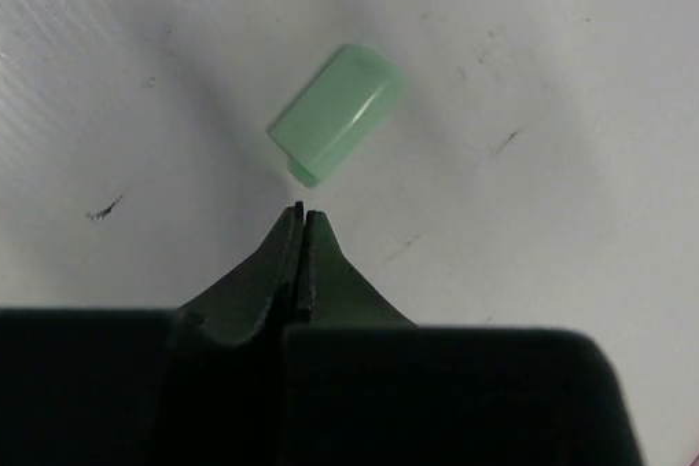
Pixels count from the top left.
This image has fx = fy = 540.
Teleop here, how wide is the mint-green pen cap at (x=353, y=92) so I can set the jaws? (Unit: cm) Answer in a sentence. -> The breadth of the mint-green pen cap at (x=353, y=92) is about 2.4 centimeters.
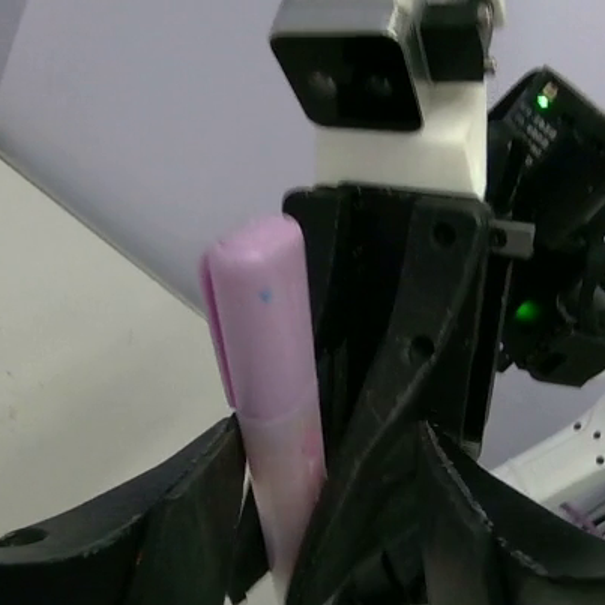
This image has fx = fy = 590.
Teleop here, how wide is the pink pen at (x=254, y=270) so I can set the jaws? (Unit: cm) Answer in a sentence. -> The breadth of the pink pen at (x=254, y=270) is about 1.9 centimeters.
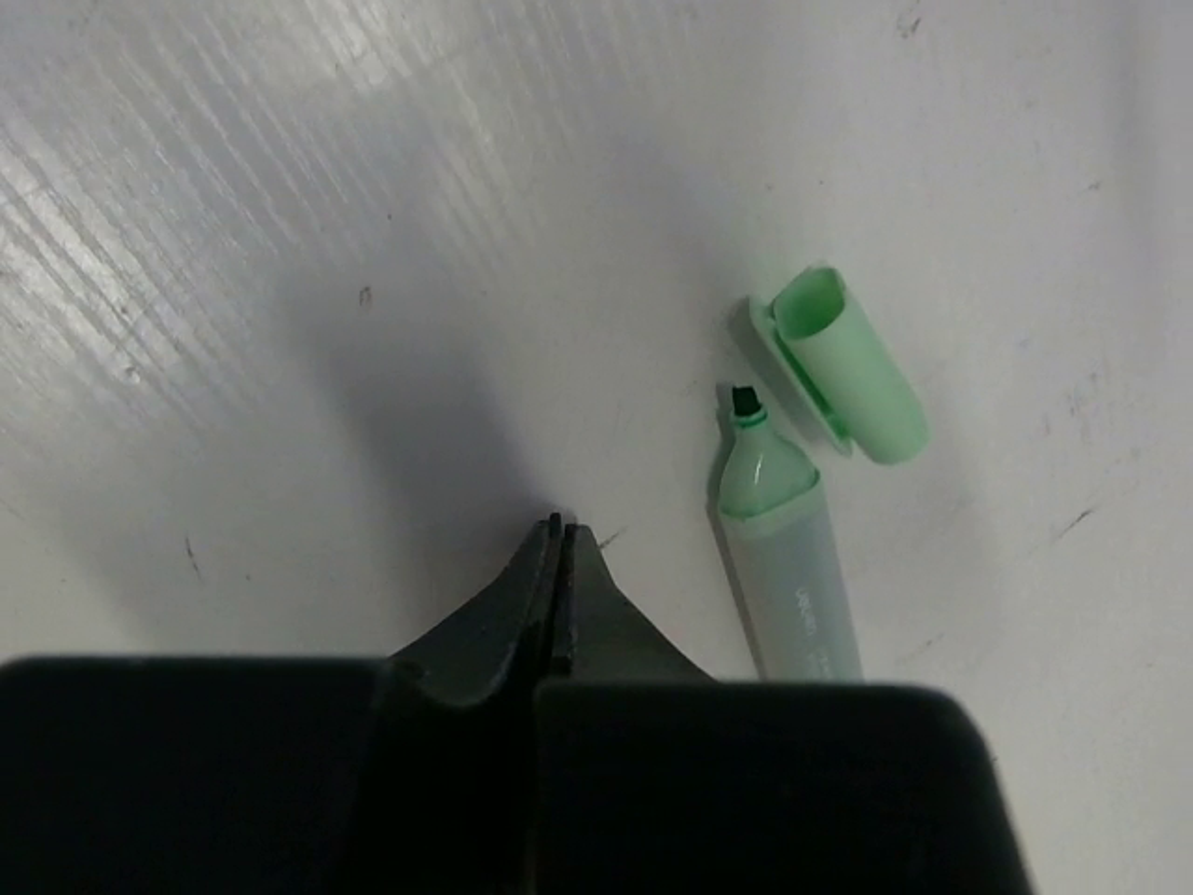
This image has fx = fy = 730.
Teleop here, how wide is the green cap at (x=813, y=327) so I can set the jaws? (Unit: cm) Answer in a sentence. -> The breadth of the green cap at (x=813, y=327) is about 1.8 centimeters.
